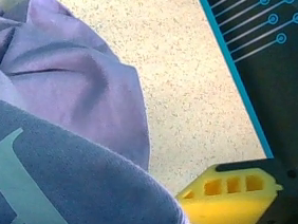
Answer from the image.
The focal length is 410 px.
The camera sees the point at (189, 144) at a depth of 53.5 cm.
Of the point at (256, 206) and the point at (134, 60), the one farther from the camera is the point at (134, 60).
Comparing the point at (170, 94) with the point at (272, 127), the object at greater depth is the point at (272, 127).
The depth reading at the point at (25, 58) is 29.3 cm.
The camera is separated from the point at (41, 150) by 13.0 cm.
